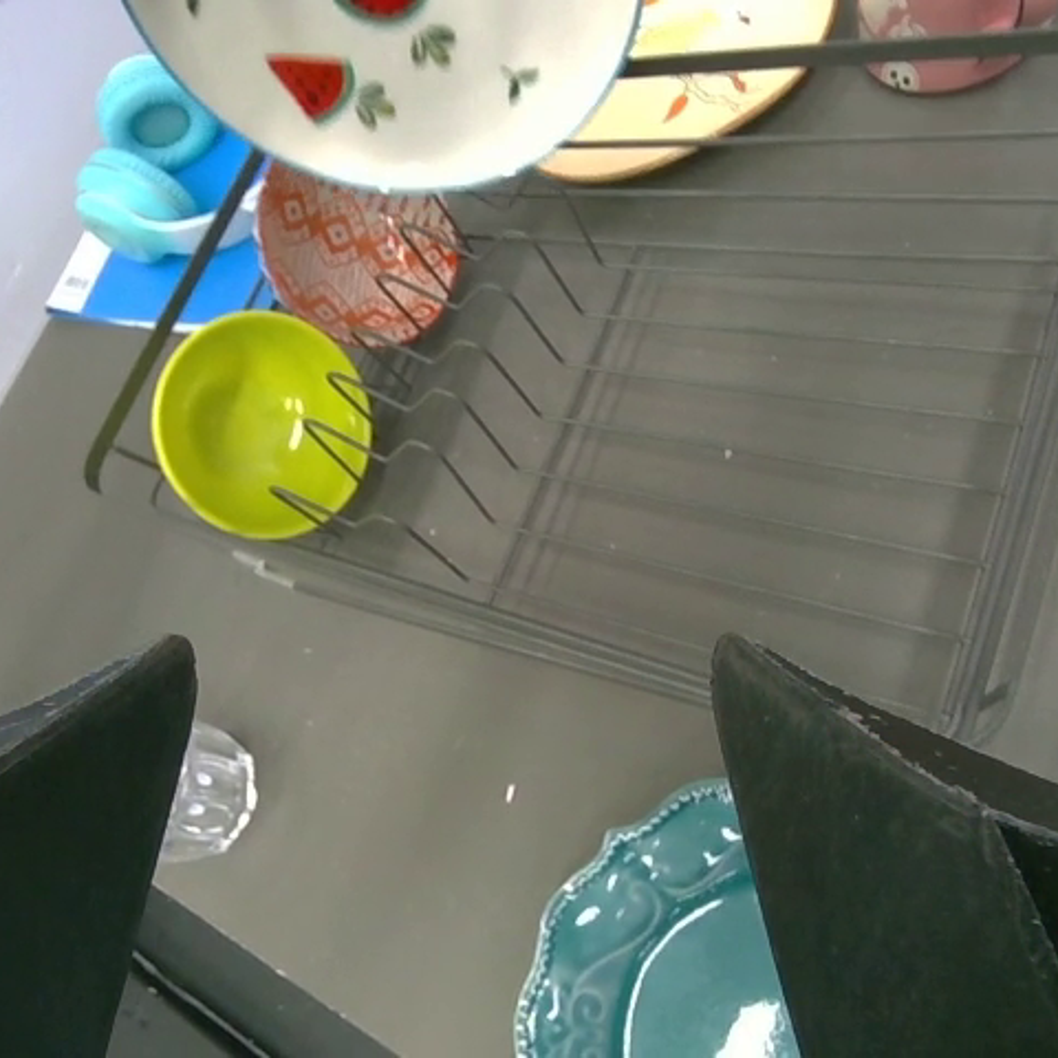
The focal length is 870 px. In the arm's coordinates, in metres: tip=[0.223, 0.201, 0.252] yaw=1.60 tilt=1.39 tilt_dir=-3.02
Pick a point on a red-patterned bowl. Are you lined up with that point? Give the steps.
Red-patterned bowl: at (329, 236)
Going straight down, the gripper lands at: (710, 838)
Error right in the picture ~ -0.148 m
Error up in the picture ~ 0.305 m
Picture right, in the arm's axes = (cos(yaw), sin(yaw)) = (cos(1.60), sin(1.60)) = (-0.029, 1.000)
Picture up, in the arm's axes = (-sin(yaw), cos(yaw)) = (-1.000, -0.029)
Move = error right * picture right + error up * picture up = -0.148 * (-0.029, 1.000) + 0.305 * (-1.000, -0.029) = (-0.301, -0.157) m
New position = tip + move = (0.223, 0.201) + (-0.301, -0.157) = (-0.078, 0.044) m
Length of the move = sqrt((-0.301)**2 + (-0.157)**2) = 0.339 m
Lined up (within 0.02 m)? 0.339 >= 0.02, so no
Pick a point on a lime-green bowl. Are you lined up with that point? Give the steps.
Lime-green bowl: at (241, 384)
Going straight down, the gripper lands at: (710, 838)
Error right in the picture ~ -0.192 m
Error up in the picture ~ 0.220 m
Picture right, in the arm's axes = (cos(yaw), sin(yaw)) = (cos(1.60), sin(1.60)) = (-0.029, 1.000)
Picture up, in the arm's axes = (-sin(yaw), cos(yaw)) = (-1.000, -0.029)
Move = error right * picture right + error up * picture up = -0.192 * (-0.029, 1.000) + 0.220 * (-1.000, -0.029) = (-0.214, -0.198) m
New position = tip + move = (0.223, 0.201) + (-0.214, -0.198) = (0.009, 0.003) m
Length of the move = sqrt((-0.214)**2 + (-0.198)**2) = 0.292 m
Lined up (within 0.02 m)? 0.292 >= 0.02, so no
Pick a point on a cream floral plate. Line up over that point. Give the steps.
Cream floral plate: at (653, 109)
Going straight down, the gripper lands at: (710, 838)
Error right in the picture ~ 0.020 m (measured parallel to the ground, though from here the point appears left of the landing spot)
Error up in the picture ~ 0.399 m
Picture right, in the arm's axes = (cos(yaw), sin(yaw)) = (cos(1.60), sin(1.60)) = (-0.029, 1.000)
Picture up, in the arm's axes = (-sin(yaw), cos(yaw)) = (-1.000, -0.029)
Move = error right * picture right + error up * picture up = 0.020 * (-0.029, 1.000) + 0.399 * (-1.000, -0.029) = (-0.400, 0.008) m
New position = tip + move = (0.223, 0.201) + (-0.400, 0.008) = (-0.177, 0.209) m
Length of the move = sqrt((-0.400)**2 + 0.008**2) = 0.400 m
Already lined up (within 0.02 m)? 0.400 >= 0.02, so no
